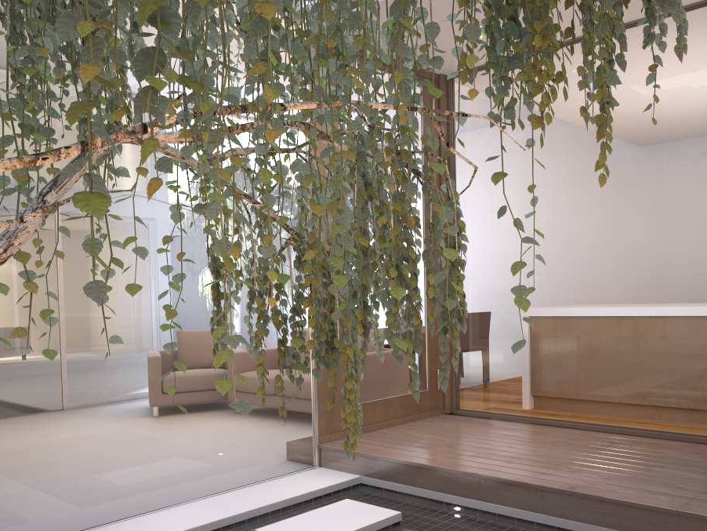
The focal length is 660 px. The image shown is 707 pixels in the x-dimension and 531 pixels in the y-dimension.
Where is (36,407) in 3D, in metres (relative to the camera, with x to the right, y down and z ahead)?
(-1.30, 0.62, 3.29)

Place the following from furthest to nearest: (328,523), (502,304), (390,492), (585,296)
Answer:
(502,304)
(585,296)
(390,492)
(328,523)

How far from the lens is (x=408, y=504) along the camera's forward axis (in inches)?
132

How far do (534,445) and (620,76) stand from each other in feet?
7.35

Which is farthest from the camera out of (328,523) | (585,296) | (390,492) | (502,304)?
(502,304)

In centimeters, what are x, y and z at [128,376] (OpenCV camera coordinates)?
(-102, 53, 352)

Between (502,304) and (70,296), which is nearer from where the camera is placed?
(70,296)

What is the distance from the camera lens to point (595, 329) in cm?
387

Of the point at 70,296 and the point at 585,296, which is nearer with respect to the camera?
the point at 70,296

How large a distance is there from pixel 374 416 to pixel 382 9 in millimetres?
2447

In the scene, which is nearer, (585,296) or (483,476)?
(483,476)

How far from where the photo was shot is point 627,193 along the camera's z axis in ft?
12.2

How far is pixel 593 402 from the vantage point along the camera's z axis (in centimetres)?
386

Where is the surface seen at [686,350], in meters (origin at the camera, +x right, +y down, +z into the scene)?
(1.84, 0.47, 3.39)

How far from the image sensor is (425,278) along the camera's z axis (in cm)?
474

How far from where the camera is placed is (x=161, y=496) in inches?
141

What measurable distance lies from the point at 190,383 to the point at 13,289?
864mm

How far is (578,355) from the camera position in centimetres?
396

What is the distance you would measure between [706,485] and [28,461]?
9.60 ft

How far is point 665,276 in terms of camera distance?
350 cm

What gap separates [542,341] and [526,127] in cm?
143

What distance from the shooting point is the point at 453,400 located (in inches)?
189

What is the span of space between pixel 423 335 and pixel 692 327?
76.1 inches
